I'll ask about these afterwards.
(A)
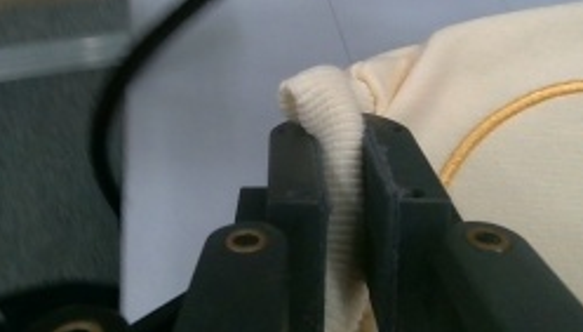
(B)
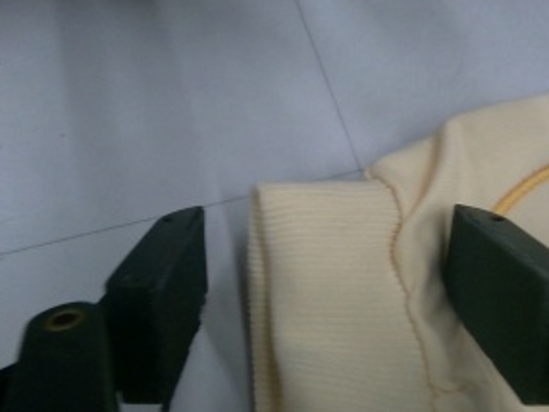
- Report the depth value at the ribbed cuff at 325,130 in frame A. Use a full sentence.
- The range from the camera to the ribbed cuff at 325,130 in frame A is 4.0 in.
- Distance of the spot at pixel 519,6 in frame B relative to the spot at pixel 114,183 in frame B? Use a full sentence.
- Between the spot at pixel 114,183 in frame B and the spot at pixel 519,6 in frame B, the distance is 5.9 in.
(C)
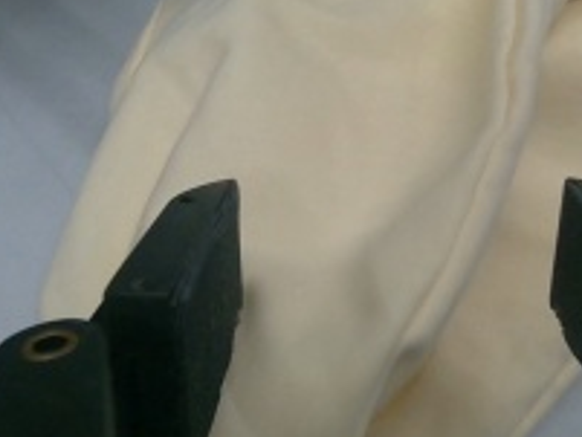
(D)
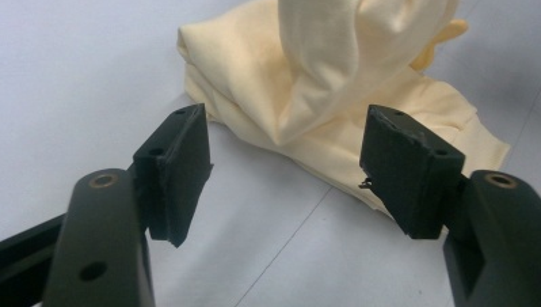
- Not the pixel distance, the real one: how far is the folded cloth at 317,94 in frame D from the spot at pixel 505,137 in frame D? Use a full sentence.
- Measured point to point, the folded cloth at 317,94 in frame D and the spot at pixel 505,137 in frame D are 8.0 in apart.
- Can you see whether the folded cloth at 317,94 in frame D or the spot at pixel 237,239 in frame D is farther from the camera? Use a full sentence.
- Between the folded cloth at 317,94 in frame D and the spot at pixel 237,239 in frame D, the greater distance from the camera belongs to the spot at pixel 237,239 in frame D.
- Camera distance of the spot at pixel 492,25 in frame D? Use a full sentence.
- From where the picture was taken, the spot at pixel 492,25 in frame D is about 12.1 in away.
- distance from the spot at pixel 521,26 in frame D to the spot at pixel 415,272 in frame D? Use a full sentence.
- The spot at pixel 521,26 in frame D and the spot at pixel 415,272 in frame D sit about 12.0 in from each other.
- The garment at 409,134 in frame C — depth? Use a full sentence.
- The range from the camera to the garment at 409,134 in frame C is 6.7 in.
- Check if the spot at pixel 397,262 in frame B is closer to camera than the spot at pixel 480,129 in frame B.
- yes
